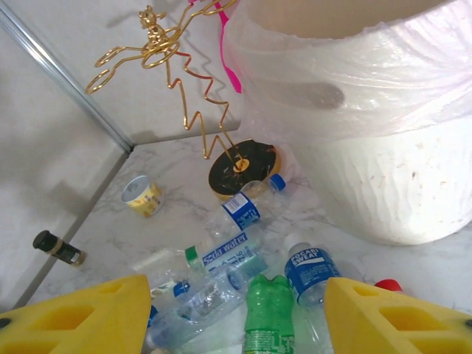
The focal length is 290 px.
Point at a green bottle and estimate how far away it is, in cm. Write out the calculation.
Position in the image: (269, 326)
Edges: (248, 314), (290, 314)
Apparent span = 290 - 248 = 42 px
Physical span ≈ 5.1 cm
Depth = focal length * physical span / apparent span = 290 * 5.1 / 42 = 35.2 cm
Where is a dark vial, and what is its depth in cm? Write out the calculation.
Position in the image: (46, 243)
Edges: (35, 236), (84, 259)
Apparent span = sqrt((84 - 35)^2 + (259 - 236)^2) = 54 px
Physical span ≈ 11.1 cm
Depth = focal length * physical span / apparent span = 290 * 11.1 / 54 = 59.6 cm
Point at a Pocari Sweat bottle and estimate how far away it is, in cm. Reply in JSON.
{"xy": [310, 265], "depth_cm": 34.3}
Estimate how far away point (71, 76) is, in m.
0.790
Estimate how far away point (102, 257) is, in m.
0.632
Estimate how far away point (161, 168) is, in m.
0.759
